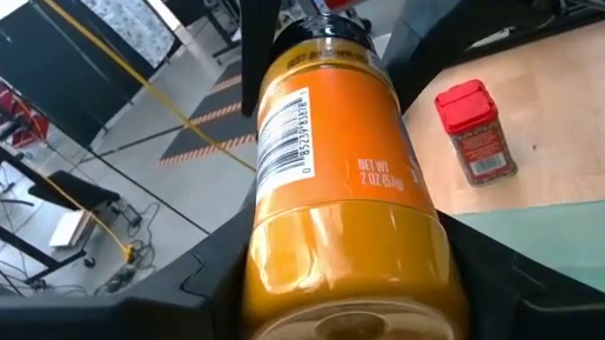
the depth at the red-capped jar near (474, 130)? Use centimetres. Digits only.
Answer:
33.8
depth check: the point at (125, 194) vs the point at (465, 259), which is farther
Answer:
point at (125, 194)
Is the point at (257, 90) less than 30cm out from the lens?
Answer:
Yes
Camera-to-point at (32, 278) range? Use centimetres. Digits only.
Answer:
266.7
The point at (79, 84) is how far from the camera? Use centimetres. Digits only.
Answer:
448.4
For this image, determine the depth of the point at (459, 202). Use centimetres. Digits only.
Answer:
37.9
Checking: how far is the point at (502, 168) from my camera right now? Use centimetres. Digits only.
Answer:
36.5
